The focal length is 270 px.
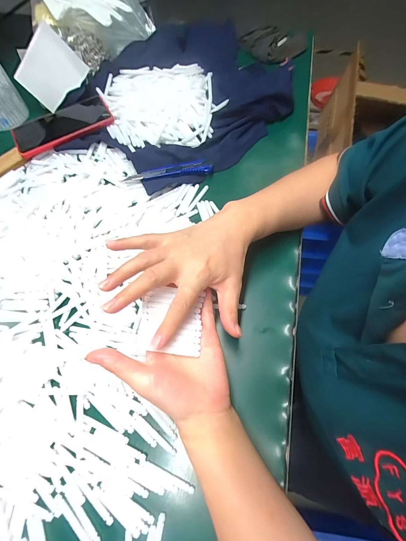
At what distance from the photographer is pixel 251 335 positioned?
1.060 feet

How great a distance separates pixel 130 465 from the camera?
0.861ft

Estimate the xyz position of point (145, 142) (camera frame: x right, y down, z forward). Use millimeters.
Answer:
(-97, -215, 462)

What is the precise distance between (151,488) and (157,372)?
0.124m

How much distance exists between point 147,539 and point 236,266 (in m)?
0.264

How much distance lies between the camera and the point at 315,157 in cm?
76.8

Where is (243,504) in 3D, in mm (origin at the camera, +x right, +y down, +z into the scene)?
(31, 180, 201)

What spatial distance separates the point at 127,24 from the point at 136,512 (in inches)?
28.28

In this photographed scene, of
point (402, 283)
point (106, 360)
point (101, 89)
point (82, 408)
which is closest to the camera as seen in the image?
point (402, 283)

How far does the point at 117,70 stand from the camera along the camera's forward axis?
52.4cm

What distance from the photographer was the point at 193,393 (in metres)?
0.231

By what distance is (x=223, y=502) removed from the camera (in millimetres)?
204

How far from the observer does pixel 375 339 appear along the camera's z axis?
0.207 m

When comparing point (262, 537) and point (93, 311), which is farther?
point (93, 311)

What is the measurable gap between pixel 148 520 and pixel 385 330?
0.268 metres

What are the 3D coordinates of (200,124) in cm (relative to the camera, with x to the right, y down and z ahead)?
(-0.4, -25.4, 47.6)

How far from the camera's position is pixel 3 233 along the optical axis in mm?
389

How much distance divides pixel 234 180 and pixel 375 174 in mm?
230

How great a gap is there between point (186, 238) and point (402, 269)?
18.8 cm

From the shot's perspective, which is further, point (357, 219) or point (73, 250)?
point (73, 250)

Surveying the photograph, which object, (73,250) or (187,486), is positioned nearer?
(187,486)

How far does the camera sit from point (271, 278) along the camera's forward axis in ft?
1.180

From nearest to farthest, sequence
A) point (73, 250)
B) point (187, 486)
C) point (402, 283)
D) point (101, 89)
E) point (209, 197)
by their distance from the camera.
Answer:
point (402, 283)
point (187, 486)
point (73, 250)
point (209, 197)
point (101, 89)
